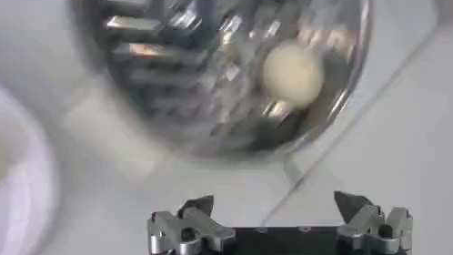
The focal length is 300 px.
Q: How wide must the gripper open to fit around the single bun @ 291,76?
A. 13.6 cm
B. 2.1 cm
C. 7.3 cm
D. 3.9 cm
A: C
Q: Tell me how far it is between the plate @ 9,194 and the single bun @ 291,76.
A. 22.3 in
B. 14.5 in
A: B
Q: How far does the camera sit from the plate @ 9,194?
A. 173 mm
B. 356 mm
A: B
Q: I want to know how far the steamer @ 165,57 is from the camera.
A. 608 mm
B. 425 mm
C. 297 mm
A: C
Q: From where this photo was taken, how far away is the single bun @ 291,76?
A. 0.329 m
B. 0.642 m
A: A
